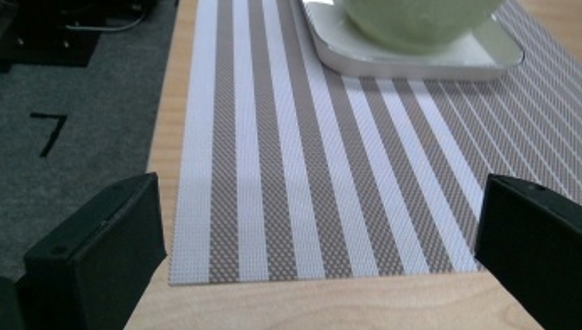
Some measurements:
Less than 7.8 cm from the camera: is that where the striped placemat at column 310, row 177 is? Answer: No
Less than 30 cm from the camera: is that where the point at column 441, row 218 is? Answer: Yes
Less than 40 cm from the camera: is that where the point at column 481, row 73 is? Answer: Yes
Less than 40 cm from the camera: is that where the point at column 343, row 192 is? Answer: Yes
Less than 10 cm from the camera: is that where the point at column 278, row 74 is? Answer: No
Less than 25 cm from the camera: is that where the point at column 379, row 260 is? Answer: Yes
